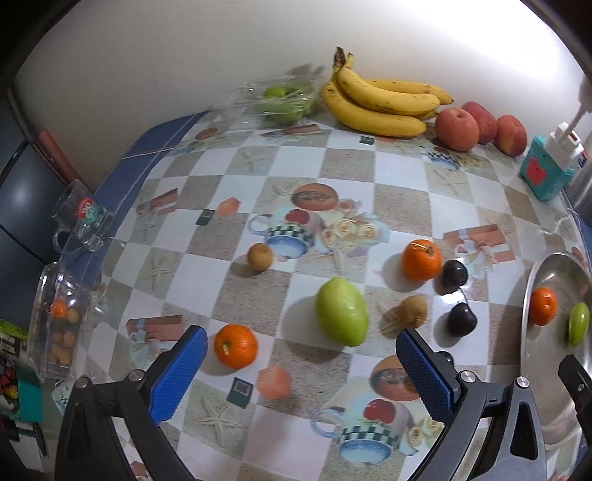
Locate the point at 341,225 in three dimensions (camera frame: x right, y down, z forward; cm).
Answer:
(4.2, -3.5, 22.1)

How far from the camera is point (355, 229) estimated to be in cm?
21.7

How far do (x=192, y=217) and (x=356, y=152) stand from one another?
0.742ft

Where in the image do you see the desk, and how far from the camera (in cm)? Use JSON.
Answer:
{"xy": [259, 296], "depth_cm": 20.1}

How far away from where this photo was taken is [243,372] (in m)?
0.17

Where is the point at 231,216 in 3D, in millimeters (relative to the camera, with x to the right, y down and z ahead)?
(-78, -51, 250)

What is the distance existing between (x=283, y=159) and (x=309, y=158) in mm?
34

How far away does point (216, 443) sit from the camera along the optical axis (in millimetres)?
141

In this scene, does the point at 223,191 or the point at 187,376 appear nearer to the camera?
the point at 187,376

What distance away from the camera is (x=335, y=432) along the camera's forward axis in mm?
137

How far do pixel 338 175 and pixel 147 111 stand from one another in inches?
24.45

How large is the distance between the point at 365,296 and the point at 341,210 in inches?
3.69

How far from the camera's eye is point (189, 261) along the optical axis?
23.1cm

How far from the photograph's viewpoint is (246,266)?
0.713 ft

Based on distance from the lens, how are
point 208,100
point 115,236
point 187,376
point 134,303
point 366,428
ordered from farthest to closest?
1. point 208,100
2. point 115,236
3. point 134,303
4. point 366,428
5. point 187,376

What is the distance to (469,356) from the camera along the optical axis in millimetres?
144

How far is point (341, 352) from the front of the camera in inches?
6.64

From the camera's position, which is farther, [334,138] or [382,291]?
[334,138]

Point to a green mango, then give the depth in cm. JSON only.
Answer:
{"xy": [341, 311], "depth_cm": 15.0}
